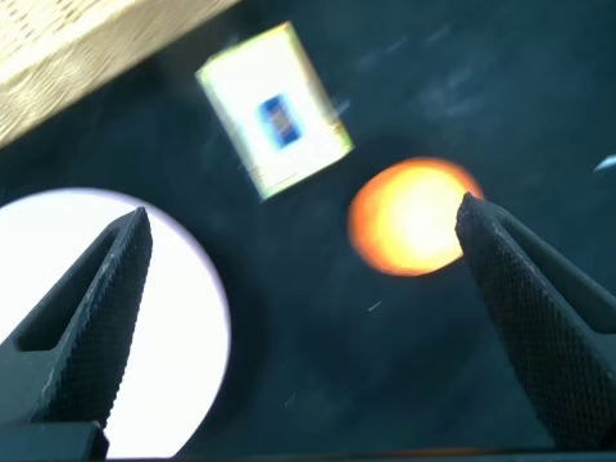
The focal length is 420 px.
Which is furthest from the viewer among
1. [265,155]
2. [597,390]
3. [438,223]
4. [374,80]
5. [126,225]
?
[374,80]

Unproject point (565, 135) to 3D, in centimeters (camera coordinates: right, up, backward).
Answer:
(19.9, 7.5, -34.0)

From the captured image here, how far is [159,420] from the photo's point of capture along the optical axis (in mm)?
210

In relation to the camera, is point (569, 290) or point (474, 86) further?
point (474, 86)

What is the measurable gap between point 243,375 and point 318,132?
6.73 inches

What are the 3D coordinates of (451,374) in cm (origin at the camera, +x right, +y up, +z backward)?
(10.4, -10.4, -31.2)

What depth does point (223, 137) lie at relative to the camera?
278 mm

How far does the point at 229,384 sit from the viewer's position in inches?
10.91

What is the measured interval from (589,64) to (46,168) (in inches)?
16.30

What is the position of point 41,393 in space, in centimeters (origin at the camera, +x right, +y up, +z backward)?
(-4.3, -2.6, -6.3)

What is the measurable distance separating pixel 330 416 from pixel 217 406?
0.259ft

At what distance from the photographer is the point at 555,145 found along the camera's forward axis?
1.105 feet

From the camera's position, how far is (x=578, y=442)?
80mm

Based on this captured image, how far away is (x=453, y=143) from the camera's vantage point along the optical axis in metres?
0.316

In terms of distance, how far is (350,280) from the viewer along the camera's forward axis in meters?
0.298

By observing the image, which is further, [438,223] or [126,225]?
[438,223]

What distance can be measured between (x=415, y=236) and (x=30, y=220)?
203 mm

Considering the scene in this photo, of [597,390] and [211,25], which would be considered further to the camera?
[211,25]

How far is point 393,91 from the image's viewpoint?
307 mm

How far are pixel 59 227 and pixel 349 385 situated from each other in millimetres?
213

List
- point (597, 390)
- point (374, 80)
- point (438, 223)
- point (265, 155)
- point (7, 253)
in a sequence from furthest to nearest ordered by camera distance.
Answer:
1. point (374, 80)
2. point (265, 155)
3. point (438, 223)
4. point (7, 253)
5. point (597, 390)

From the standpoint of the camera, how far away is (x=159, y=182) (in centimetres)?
26.9

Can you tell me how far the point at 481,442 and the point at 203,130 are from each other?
300 millimetres
